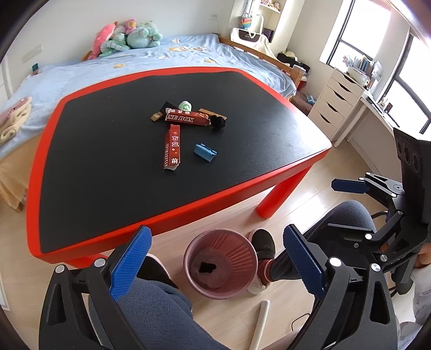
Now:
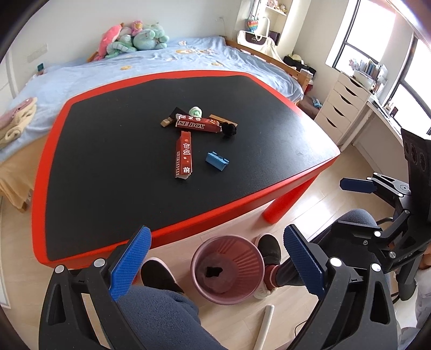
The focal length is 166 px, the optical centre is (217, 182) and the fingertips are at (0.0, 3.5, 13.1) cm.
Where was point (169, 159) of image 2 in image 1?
[158, 152]
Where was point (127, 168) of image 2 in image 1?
[118, 161]
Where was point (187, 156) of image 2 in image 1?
[175, 148]
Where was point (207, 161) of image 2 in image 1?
[195, 153]
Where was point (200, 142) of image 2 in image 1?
[189, 135]
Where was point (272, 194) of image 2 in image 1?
[261, 184]
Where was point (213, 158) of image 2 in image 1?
[201, 150]
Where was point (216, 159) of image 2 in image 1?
[204, 150]
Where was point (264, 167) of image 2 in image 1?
[253, 158]
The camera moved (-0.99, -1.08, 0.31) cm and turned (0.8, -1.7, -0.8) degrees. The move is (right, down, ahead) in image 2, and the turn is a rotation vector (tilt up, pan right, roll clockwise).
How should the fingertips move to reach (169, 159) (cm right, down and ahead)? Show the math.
Same point in image 1: (158, 152)
Lens distortion: small
Without the rotation = (158, 152) rotated by (-0.8, 1.7, 0.8) degrees = (164, 154)
Shift in x = 164 - 169 = -5 px, too small to triangulate
Depth ≈ 25.3 cm
Right of the camera ≈ -7.6 cm
Down from the camera ≈ -3.6 cm
Offset = (right, down, depth) - fingertips = (-7.6, -3.6, 25.3) - (0.0, 3.5, 13.1) = (-7.6, -7.1, 12.2) cm
Would closing now pinch that exact spot? no
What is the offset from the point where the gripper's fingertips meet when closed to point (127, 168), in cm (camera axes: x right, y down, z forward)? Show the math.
Same point in image 1: (118, 161)
Lens distortion: too large to triangulate
Depth ≈ 23.0 cm
Right of the camera ≈ -13.9 cm
Down from the camera ≈ -2.2 cm
Offset = (right, down, depth) - fingertips = (-13.9, -2.2, 23.0) - (0.0, 3.5, 13.1) = (-13.9, -5.7, 9.9) cm
Would closing now pinch that exact spot? no
